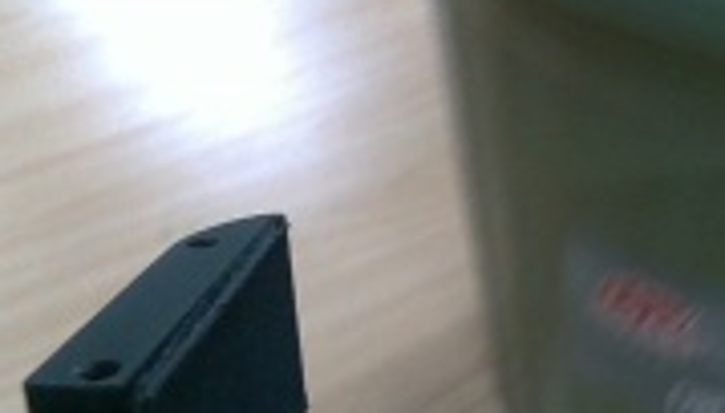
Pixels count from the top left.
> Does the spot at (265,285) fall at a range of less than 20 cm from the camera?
yes
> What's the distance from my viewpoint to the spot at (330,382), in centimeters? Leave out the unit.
31
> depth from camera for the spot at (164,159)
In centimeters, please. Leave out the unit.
42
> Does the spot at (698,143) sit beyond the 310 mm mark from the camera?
no
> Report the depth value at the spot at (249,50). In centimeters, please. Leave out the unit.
48
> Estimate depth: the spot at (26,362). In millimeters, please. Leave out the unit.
340
